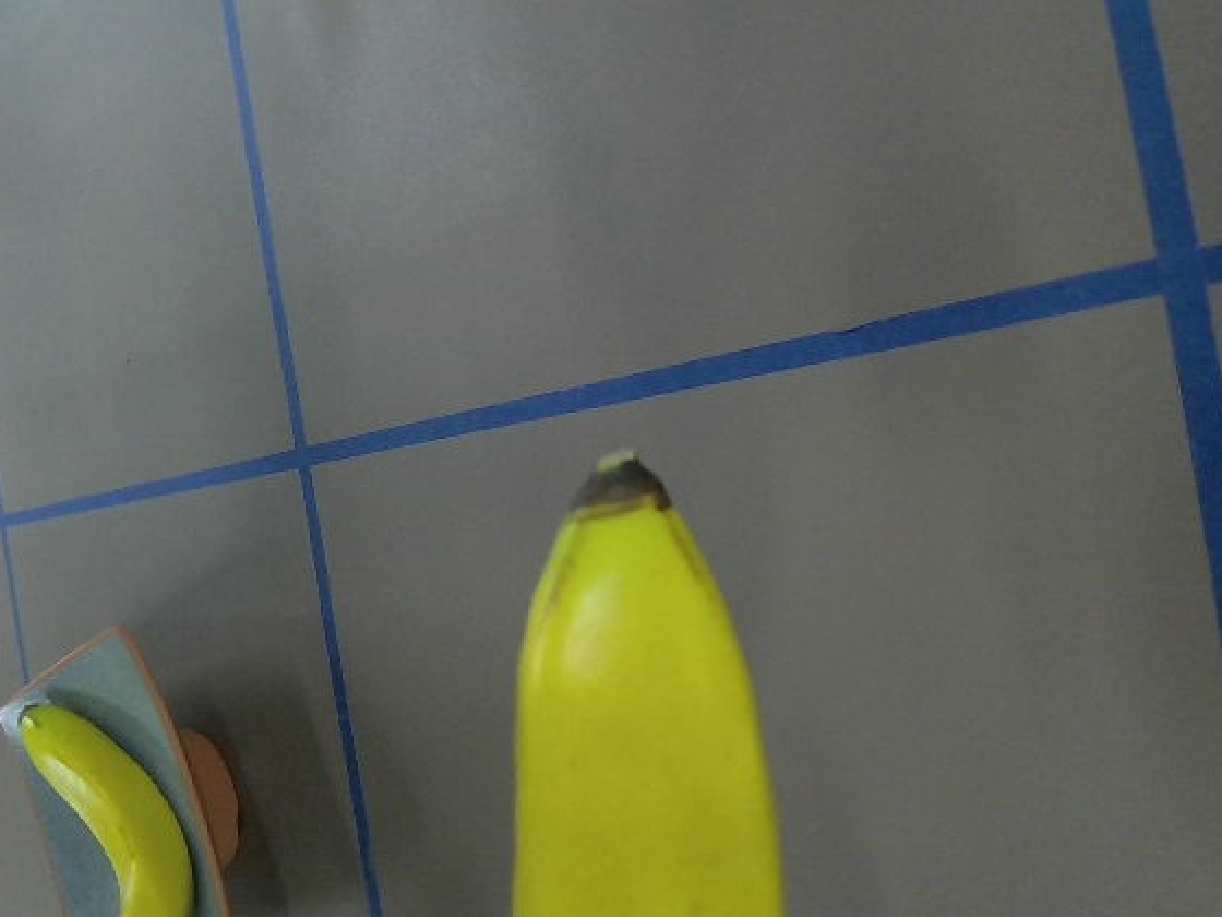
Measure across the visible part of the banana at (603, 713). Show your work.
Actual size ≈ 3.4 cm
Endpoints: (518, 713), (756, 713)
Apparent size = 756 - 518 = 238 px
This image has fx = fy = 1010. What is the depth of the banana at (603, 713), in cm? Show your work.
Depth = focal length × actual size / apparent size = 1010 × 3.4 / 238 = 14.4 cm
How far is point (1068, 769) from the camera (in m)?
0.30
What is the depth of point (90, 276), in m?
0.65
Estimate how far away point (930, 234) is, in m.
0.31
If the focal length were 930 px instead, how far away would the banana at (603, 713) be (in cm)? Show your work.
Depth = focal length × actual size / apparent size = 930 × 3.4 / 238 = 13.3 cm
